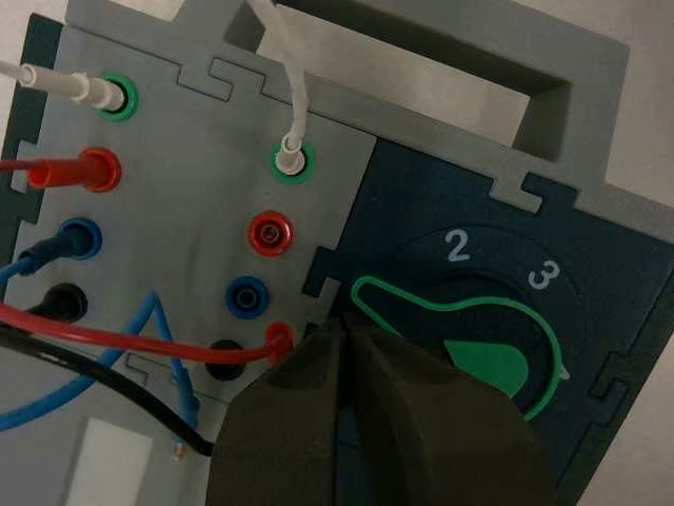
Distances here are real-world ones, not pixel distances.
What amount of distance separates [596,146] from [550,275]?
0.040 metres

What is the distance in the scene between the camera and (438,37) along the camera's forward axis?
0.437ft

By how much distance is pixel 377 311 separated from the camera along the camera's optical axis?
0.146m

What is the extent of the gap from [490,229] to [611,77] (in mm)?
54

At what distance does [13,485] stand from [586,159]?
8.92 inches

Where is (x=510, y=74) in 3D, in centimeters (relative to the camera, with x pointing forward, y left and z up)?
(14.3, -5.3, 5.5)

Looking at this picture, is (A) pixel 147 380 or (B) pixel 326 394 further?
(A) pixel 147 380

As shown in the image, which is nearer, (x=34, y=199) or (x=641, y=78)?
(x=34, y=199)

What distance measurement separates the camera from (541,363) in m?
0.129

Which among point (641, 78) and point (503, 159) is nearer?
point (503, 159)

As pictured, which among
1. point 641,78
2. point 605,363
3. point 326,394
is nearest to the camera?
point 326,394

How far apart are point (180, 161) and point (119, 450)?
4.18 inches

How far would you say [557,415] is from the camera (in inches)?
6.06

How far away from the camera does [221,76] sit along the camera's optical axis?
133 millimetres

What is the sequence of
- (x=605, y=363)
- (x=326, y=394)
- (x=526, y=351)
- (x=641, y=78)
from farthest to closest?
(x=641, y=78) → (x=605, y=363) → (x=526, y=351) → (x=326, y=394)

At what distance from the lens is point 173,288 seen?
14.6cm

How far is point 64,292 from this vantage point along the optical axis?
0.143 m

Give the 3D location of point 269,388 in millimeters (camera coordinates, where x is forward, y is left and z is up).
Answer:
(88, 13, -26)

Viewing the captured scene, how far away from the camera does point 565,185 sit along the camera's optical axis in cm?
13.9

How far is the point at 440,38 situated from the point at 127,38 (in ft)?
0.300

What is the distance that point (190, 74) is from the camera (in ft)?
0.436

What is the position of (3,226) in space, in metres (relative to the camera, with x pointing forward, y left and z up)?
(0.142, 0.108, 0.009)

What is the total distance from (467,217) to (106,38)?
0.120 metres
